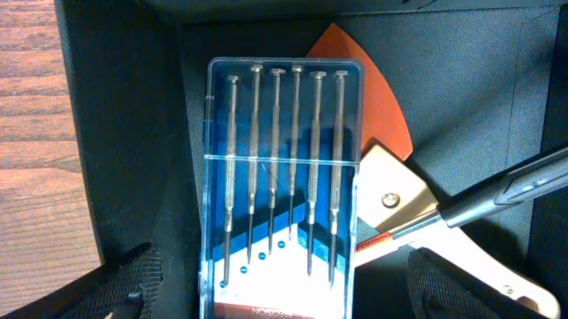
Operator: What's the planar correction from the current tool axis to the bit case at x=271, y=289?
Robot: Left by 0.6 centimeters, down by 3.9 centimeters.
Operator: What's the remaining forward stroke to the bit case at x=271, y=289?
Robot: Approx. 2.1 centimeters.
